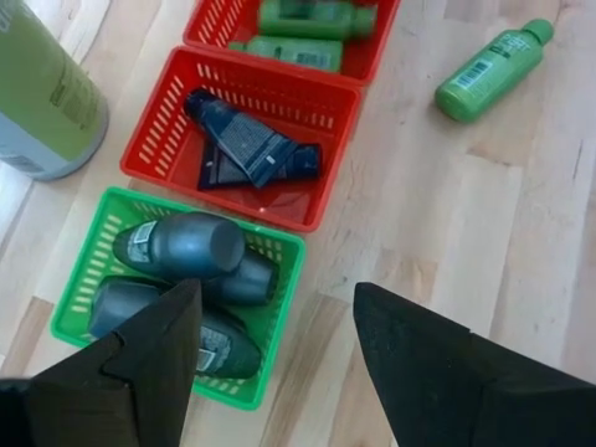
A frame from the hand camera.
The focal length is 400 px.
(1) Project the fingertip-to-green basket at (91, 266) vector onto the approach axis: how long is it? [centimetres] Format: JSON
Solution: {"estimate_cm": 16.6}
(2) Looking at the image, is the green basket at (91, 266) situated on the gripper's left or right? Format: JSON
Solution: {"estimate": "left"}
